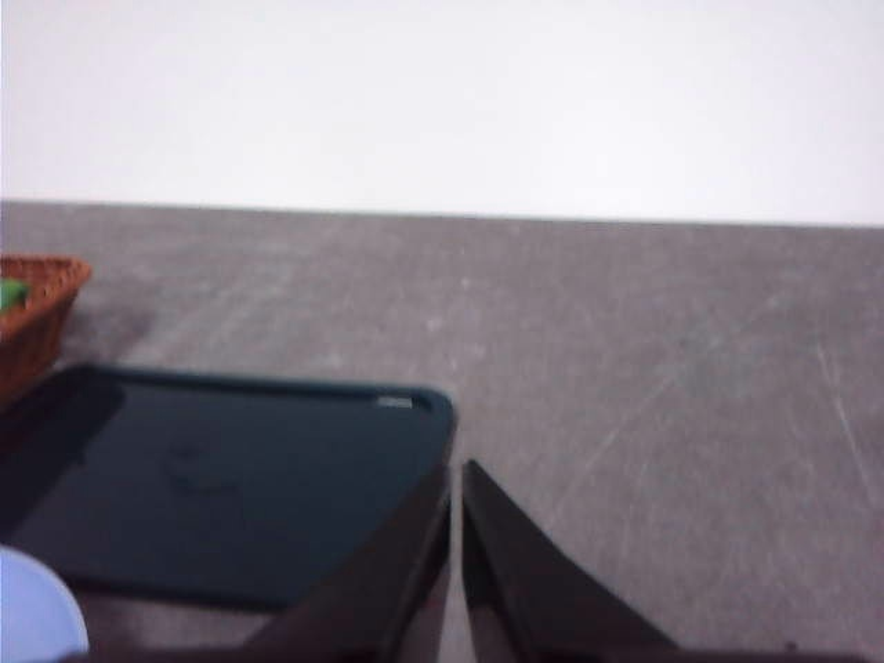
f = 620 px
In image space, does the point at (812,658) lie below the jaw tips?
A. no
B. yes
B. yes
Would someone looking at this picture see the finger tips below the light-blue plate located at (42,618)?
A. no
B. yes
A. no
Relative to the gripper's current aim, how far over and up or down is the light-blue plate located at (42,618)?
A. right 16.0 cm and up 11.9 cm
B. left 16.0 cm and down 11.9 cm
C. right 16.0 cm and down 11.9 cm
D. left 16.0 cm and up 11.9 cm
B. left 16.0 cm and down 11.9 cm
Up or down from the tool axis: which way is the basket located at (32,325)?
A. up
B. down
B. down
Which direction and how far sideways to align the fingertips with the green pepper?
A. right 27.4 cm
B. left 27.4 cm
B. left 27.4 cm
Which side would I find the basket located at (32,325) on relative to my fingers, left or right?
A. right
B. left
B. left
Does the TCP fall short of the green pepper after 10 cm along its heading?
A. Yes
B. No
A. Yes
